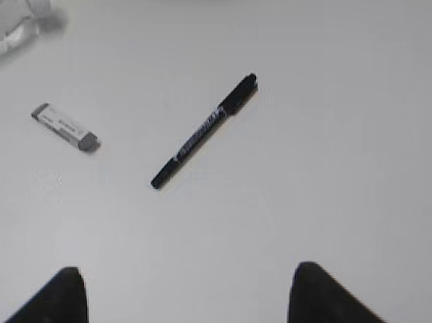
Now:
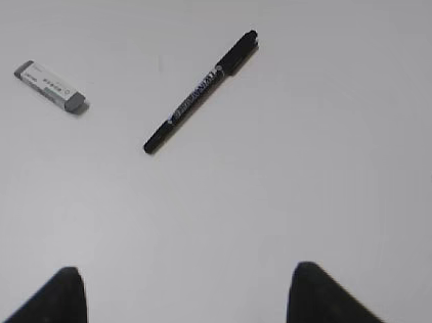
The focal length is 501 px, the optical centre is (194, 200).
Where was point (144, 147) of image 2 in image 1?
[152, 183]
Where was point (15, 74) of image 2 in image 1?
[33, 115]
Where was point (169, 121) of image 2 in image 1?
[175, 158]
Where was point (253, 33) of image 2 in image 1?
[252, 76]
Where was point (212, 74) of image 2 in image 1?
[215, 114]
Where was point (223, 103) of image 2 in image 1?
[225, 141]
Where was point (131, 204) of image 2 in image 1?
[140, 236]
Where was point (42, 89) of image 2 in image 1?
[57, 129]
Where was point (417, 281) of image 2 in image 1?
[408, 307]
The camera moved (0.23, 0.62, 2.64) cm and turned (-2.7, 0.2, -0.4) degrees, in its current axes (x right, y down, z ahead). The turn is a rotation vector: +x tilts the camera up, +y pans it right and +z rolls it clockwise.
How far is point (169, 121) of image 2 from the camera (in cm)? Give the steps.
Match in image 1: (175, 158)
Lens distortion: small
With the camera's turn undone = (175, 158) rotated by (2.7, -0.2, 0.4) degrees = (174, 134)
Shift in y = 134 - 121 = 13 px
Pixels from centre = 134 - 200 = -66 px
Depth = (focal length × move down - pixels from centre × move ahead) / shift = (501 × 0.62 - (-66) × 2.64) / 13 = (310.62 - (-174.24)) / 13 = 484.86 / 13 = 37.3 cm
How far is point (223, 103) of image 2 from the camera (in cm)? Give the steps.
Match in image 1: (225, 141)
Lens distortion: small
With the camera's turn undone = (225, 141) rotated by (2.7, -0.2, 0.4) degrees = (224, 117)
Shift in y = 117 - 103 = 14 px
Pixels from centre = 117 - 200 = -83 px
Depth = (focal length × move down - pixels from centre × move ahead) / shift = (501 × 0.62 - (-83) × 2.64) / 14 = (310.62 - (-219.12)) / 14 = 529.74 / 14 = 37.8 cm
